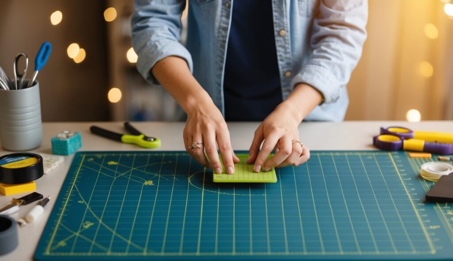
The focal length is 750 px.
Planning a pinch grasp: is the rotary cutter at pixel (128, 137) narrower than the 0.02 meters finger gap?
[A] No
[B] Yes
[A]
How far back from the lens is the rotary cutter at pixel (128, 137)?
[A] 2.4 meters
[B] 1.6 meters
[B]
